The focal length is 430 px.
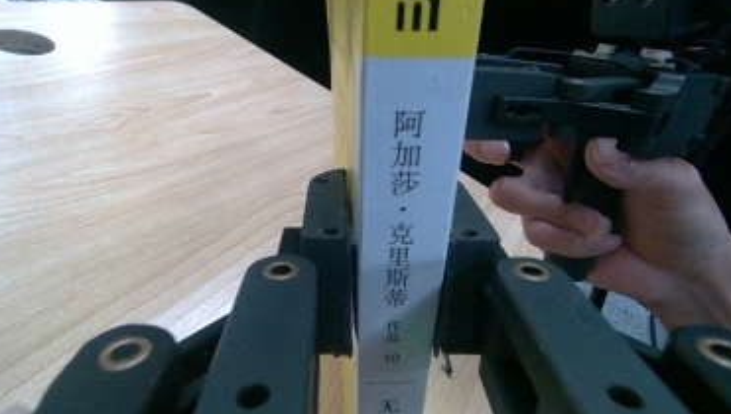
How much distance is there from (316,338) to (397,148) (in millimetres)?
32

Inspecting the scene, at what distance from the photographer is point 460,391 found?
0.831 ft

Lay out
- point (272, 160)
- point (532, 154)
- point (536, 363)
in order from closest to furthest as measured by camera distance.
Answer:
point (536, 363) → point (532, 154) → point (272, 160)

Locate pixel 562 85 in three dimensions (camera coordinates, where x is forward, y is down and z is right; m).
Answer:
(0.146, -0.041, 0.067)

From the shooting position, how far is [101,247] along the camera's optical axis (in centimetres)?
24.1

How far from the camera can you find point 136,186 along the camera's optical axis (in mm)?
288

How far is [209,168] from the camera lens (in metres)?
0.330

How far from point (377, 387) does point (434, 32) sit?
72 mm

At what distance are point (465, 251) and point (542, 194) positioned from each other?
0.155 metres

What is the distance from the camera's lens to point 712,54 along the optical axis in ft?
0.585

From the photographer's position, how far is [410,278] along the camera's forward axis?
8.2cm

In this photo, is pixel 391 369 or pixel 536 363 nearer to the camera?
pixel 536 363

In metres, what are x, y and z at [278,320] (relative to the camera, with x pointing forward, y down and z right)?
(0.063, 0.017, -0.013)

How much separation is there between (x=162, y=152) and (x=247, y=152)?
6.9 cm

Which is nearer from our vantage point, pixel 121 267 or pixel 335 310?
pixel 335 310

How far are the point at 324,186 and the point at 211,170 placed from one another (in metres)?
0.249

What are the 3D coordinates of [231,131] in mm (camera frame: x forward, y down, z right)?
(381, -68, -121)

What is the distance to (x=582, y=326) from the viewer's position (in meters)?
0.063

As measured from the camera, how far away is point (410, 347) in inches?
3.52

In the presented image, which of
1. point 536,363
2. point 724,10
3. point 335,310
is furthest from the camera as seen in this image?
point 724,10

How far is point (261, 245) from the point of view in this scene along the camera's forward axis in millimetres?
288

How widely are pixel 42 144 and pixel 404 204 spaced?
0.312 m

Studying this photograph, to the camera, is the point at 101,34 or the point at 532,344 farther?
the point at 101,34
